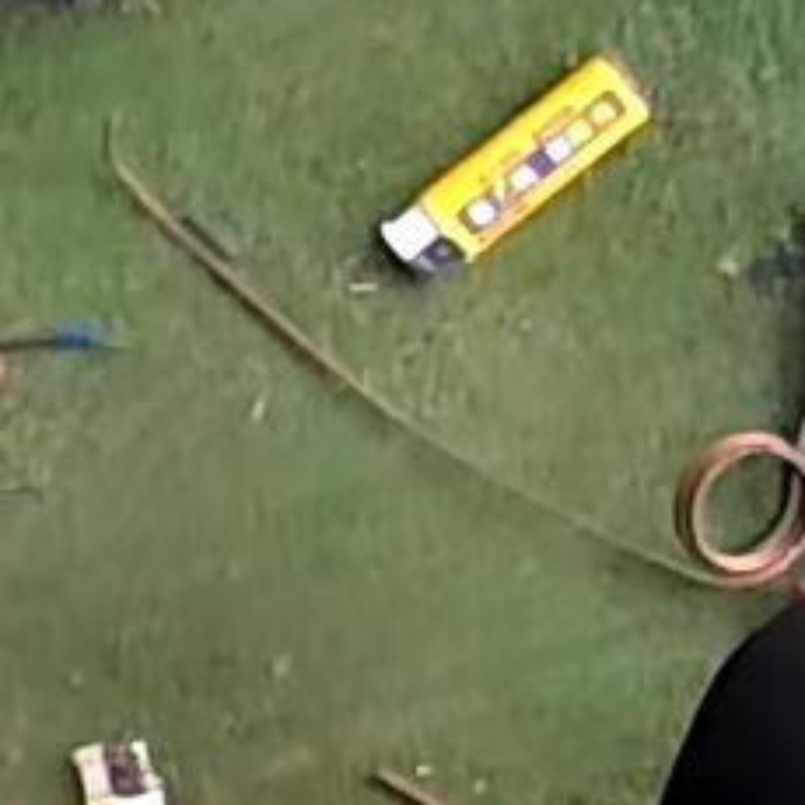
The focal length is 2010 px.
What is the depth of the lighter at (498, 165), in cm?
57.1
